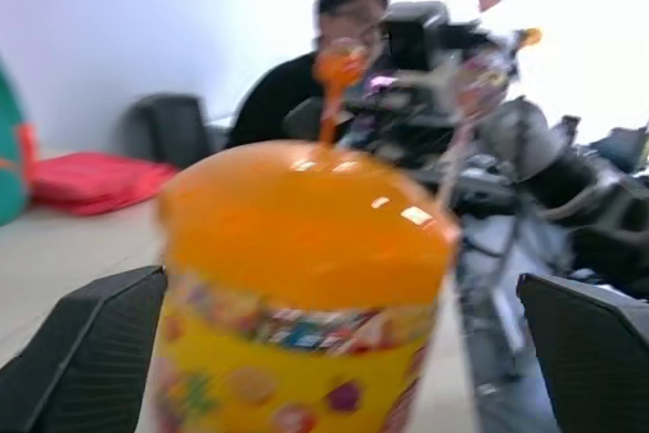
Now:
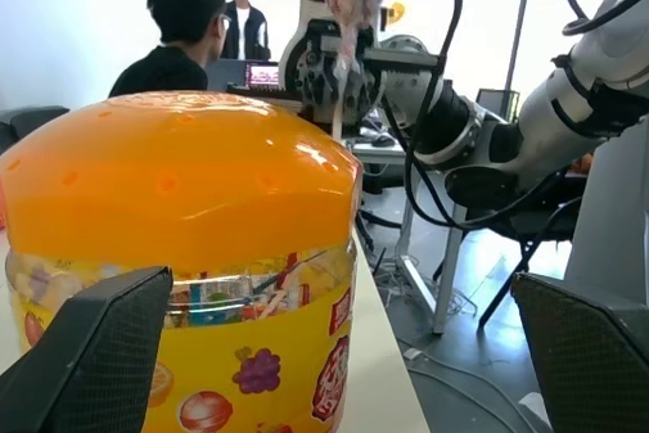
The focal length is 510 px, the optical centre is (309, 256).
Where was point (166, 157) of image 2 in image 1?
[302, 217]
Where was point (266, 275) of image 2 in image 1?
[364, 320]
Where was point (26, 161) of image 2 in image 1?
[193, 197]
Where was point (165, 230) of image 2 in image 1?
[291, 276]
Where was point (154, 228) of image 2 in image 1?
[284, 273]
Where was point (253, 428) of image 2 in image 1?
out of view
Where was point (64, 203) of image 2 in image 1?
[219, 239]
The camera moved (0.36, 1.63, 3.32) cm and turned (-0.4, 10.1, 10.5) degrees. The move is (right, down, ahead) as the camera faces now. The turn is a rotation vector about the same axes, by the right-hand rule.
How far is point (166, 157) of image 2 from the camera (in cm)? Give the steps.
Match in image 1: (302, 217)
Lens distortion: small
With the camera's turn undone = (302, 217) rotated by (0.4, -10.1, -10.5) degrees = (204, 223)
Parallax in y = 223 - 157 = 66 px
Pixels from centre = 223 - 256 = -33 px
Depth = (focal length * move down - pixels from centre * move ahead) / parallax = (510 * 1.63 - (-33) * 3.32) / 66 = (831.3 - (-109.56)) / 66 = 940.86 / 66 = 14.3 cm
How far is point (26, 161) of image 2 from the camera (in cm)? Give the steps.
Match in image 1: (193, 197)
Lens distortion: small
With the camera's turn undone = (193, 197) rotated by (0.4, -10.1, -10.5) degrees = (84, 222)
Parallax in y = 222 - 161 = 61 px
Pixels from centre = 222 - 256 = -34 px
Depth = (focal length * move down - pixels from centre * move ahead) / parallax = (510 * 1.63 - (-34) * 3.32) / 61 = (831.3 - (-112.88)) / 61 = 944.18 / 61 = 15.5 cm
